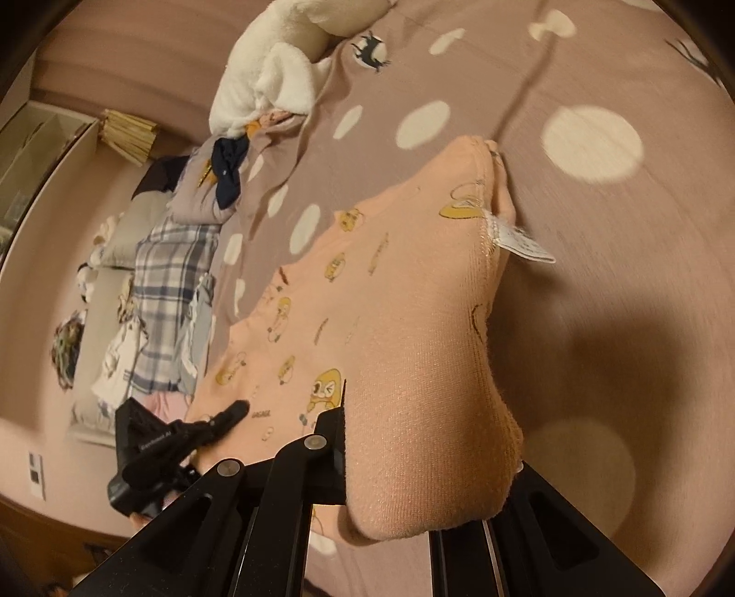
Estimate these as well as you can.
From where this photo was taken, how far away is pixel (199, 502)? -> Approx. 5.1 cm
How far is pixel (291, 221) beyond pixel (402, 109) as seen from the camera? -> Approx. 11.8 cm
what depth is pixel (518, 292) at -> Approx. 12.4 cm
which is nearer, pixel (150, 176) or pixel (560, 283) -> Pixel (560, 283)
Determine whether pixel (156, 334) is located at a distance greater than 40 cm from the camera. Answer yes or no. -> Yes
